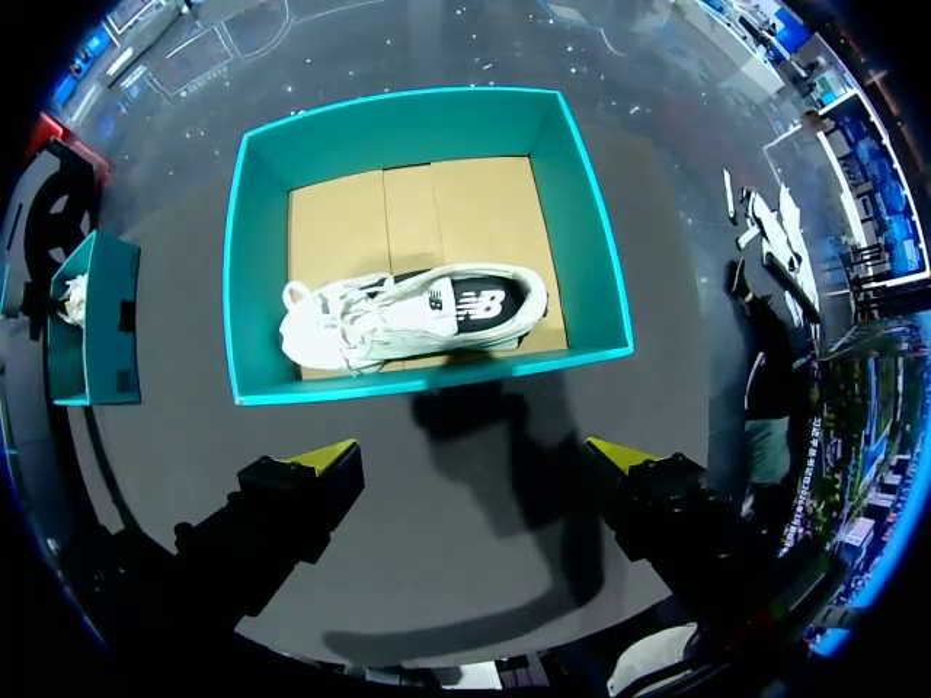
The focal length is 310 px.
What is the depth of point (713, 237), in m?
1.27
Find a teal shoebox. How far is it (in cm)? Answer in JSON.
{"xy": [399, 130], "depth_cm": 30.1}
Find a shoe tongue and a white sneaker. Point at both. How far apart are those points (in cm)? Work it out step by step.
Shoe tongue: pixel (428, 311), depth ≈ 27.1 cm
White sneaker: pixel (367, 320), depth ≈ 27.6 cm
Offset in the image plane ≈ 5.9 cm
Depth offset = 27.6 − 27.1 = 0.5 cm
Total distance = √(offset in the image plane² + depth offset²) = √(5.9² + 0.5²) = 5.9 cm
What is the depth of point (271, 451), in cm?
34.1
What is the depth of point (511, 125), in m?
0.32
